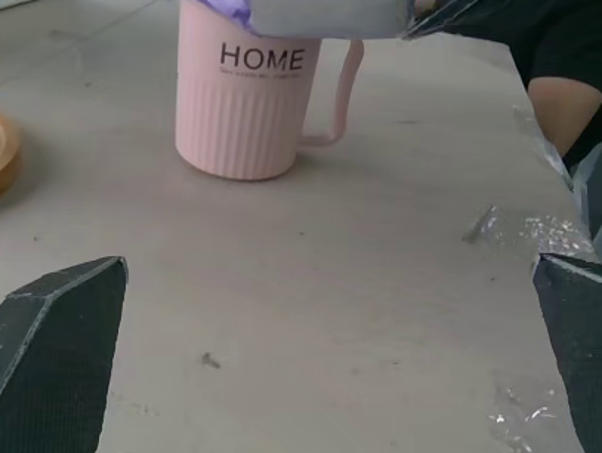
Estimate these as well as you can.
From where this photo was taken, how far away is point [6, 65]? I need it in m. about 0.427 m
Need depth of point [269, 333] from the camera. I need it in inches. about 9.3 in
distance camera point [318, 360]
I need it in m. about 0.229 m
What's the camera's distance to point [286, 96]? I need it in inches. about 12.2 in
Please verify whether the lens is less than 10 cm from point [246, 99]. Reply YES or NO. NO
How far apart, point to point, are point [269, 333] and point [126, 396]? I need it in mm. about 62 mm
